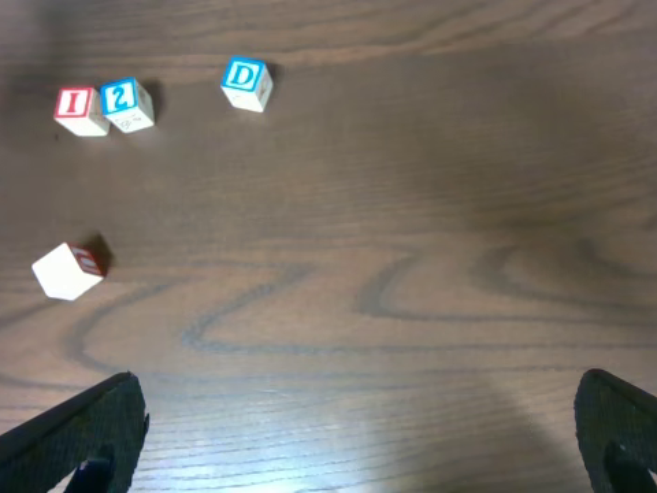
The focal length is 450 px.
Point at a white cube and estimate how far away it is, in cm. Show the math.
Pixel: (66, 269)
Edge pixels: (53, 251), (81, 293)
Size in the image = √((81 - 53)² + (293 - 251)²) = 50 px
True size ≈ 3.8 cm
Depth = focal length × true size / size in the image = 450 × 3.8 / 50 = 34.2 cm
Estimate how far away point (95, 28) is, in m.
0.424
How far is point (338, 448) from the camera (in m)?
0.319
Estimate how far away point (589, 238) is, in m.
0.342
